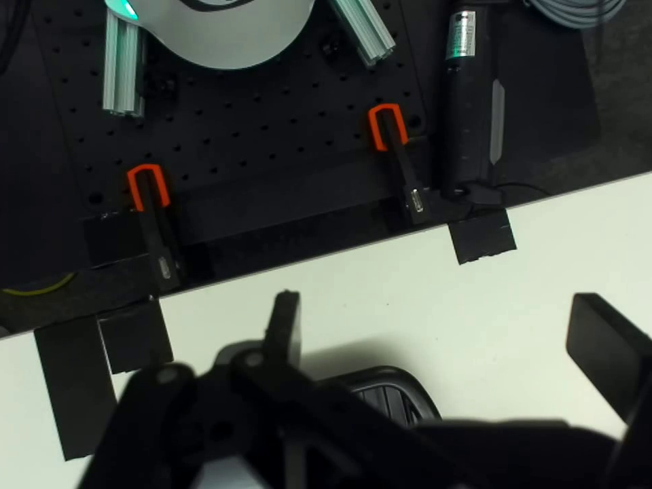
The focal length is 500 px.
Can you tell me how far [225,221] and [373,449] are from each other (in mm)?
379

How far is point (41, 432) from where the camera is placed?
15.94 inches

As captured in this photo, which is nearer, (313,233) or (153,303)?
(153,303)

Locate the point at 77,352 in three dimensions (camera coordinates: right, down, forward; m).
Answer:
(-0.199, 0.086, 0.403)

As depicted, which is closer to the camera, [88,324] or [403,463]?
[403,463]

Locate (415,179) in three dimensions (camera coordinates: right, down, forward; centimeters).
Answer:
(7.3, -5.3, 40.6)

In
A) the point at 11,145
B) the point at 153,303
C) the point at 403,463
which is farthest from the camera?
the point at 11,145

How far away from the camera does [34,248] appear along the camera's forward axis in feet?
1.446

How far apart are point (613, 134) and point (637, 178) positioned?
97.6 centimetres

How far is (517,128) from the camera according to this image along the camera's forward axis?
1.469ft

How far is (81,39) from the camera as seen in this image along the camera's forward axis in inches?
16.75

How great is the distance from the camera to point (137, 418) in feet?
0.314

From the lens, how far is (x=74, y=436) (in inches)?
15.94

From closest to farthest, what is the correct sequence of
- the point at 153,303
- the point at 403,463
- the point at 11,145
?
the point at 403,463 → the point at 153,303 → the point at 11,145

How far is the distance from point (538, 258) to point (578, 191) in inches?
2.57

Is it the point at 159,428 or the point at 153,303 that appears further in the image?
the point at 153,303

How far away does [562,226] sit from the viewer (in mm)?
408

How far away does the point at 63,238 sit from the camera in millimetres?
440

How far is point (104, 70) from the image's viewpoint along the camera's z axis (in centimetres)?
41.4

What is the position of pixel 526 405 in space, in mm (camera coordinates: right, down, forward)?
(168, 134, 413)

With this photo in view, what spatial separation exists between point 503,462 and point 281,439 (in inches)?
1.65

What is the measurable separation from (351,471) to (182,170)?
389 millimetres

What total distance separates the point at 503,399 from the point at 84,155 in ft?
1.343
